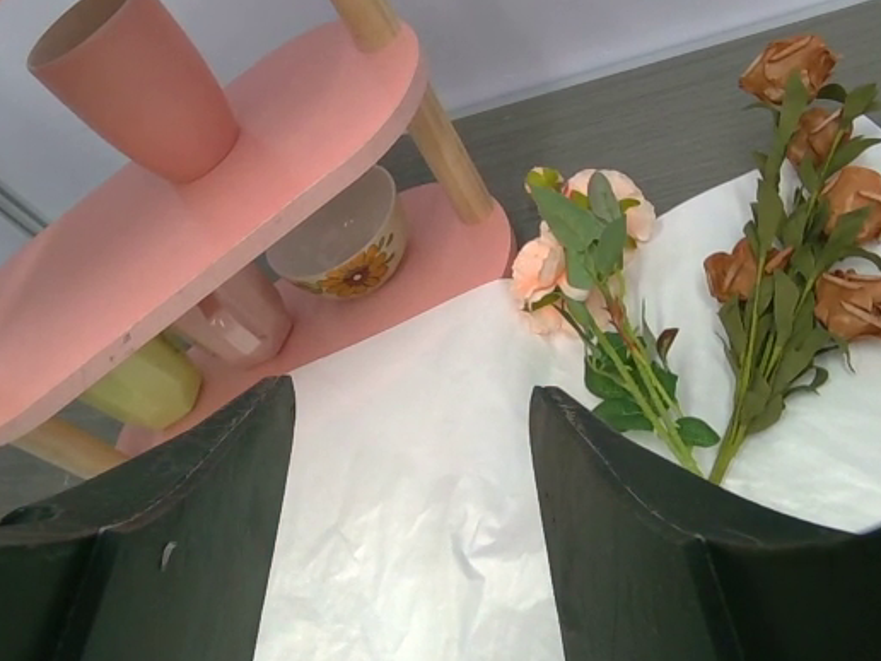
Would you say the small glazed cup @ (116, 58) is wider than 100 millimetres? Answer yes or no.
No

